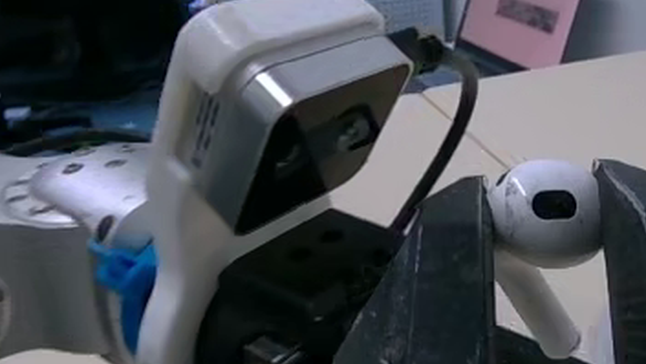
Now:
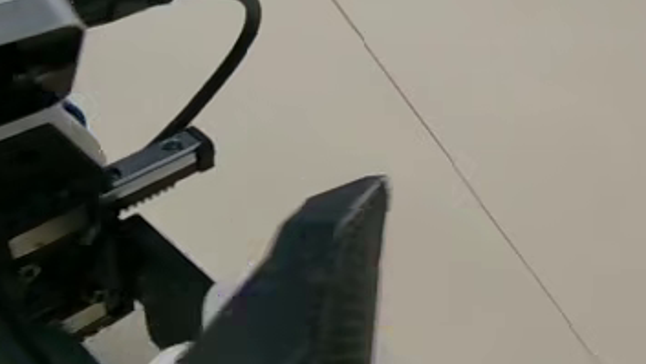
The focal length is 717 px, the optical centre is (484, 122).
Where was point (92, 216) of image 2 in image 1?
moved
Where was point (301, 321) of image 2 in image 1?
on the gripper
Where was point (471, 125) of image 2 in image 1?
out of view
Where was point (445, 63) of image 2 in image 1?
hidden
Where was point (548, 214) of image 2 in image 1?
out of view
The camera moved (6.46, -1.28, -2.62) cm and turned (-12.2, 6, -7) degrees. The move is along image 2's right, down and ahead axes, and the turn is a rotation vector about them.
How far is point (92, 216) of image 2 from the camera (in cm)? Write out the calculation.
In image 1: it moved, so can't triangulate
Estimated depth ≈ 19.3 cm
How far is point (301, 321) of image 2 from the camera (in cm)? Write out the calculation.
In image 1: it moves with the camera, so can't triangulate
Estimated depth ≈ 6.6 cm
